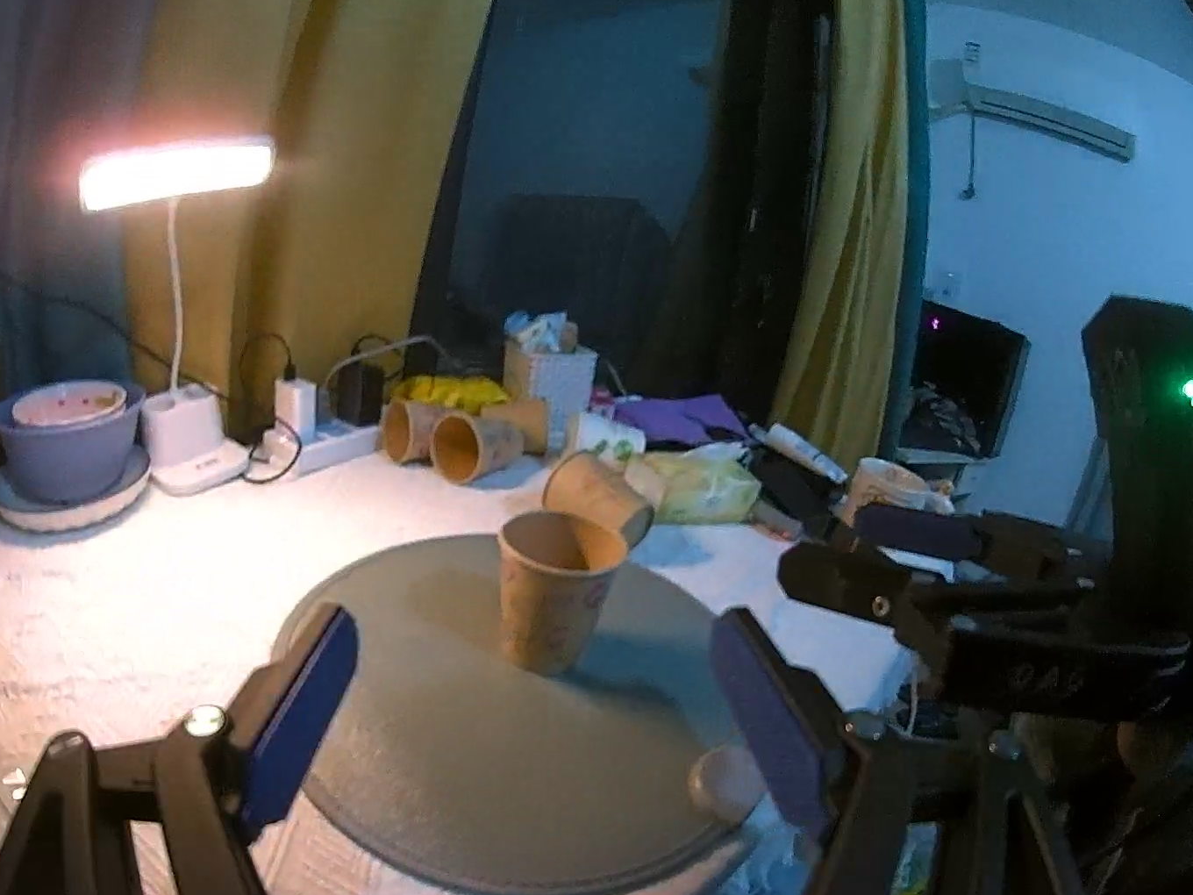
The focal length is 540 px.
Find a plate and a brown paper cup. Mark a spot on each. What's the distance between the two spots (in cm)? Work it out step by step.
Plate: at (87, 514), depth ~ 33.0 cm
Brown paper cup: at (584, 550), depth ~ 33.5 cm
Gap in the image plane ~ 39.9 cm
Depth gap = 33.5 - 33.0 = 0.5 cm
Distance = sqrt(gap in the image plane**2 + depth gap**2) = sqrt(39.9**2 + 0.5**2) = 39.9 cm
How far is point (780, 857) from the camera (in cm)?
20.4
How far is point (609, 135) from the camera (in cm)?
84.8
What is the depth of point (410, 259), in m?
0.584
